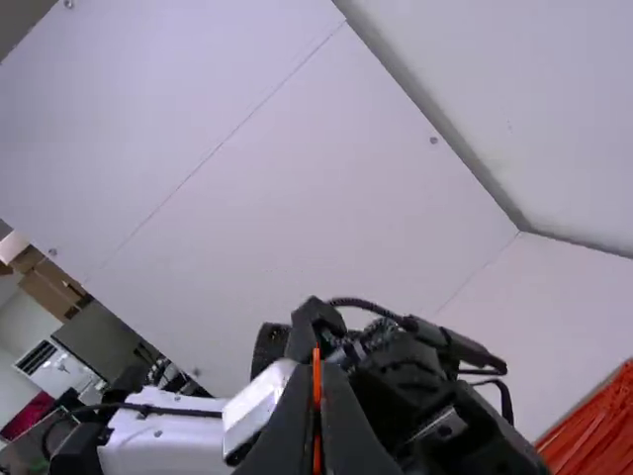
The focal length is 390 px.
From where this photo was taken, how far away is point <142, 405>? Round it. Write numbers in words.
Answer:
Thirty-one centimetres
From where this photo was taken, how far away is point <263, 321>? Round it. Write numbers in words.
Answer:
Eighty-seven centimetres
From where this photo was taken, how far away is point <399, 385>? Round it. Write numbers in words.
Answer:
Seventeen centimetres
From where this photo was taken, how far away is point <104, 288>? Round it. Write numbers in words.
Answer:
Eighty-two centimetres
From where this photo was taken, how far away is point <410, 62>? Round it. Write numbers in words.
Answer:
Seventy-seven centimetres
